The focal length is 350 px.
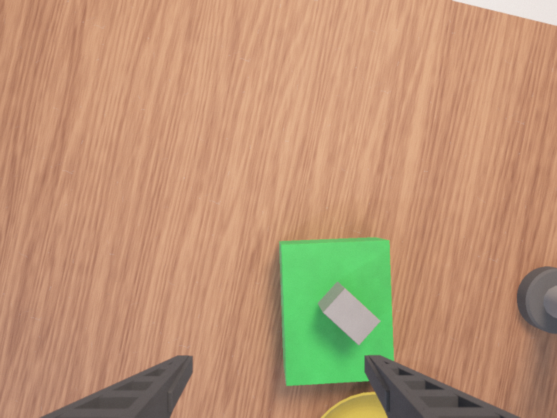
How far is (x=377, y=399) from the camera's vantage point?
0.46m

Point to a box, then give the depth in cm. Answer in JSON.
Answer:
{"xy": [312, 329], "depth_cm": 42.4}

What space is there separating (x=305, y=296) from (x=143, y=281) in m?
0.22

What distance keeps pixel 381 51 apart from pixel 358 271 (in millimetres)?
305

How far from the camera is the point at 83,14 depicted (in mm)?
466

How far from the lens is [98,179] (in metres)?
0.47

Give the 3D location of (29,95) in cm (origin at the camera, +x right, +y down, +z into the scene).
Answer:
(-33.0, -15.0, 46.2)

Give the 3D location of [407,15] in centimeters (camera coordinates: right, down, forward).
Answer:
(18.0, -27.1, 48.7)

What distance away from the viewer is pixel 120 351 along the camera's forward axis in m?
0.47

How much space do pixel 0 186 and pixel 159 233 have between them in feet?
0.71

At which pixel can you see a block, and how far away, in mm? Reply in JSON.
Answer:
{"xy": [348, 313], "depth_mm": 386}

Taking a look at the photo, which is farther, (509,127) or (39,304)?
(509,127)

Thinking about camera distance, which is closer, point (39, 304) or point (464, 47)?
point (39, 304)

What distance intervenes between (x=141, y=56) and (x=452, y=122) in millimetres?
437

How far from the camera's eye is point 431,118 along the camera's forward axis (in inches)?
19.21

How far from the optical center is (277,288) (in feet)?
1.56

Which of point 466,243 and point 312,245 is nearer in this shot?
point 312,245

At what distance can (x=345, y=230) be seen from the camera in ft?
1.58

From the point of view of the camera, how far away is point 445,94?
0.49 m
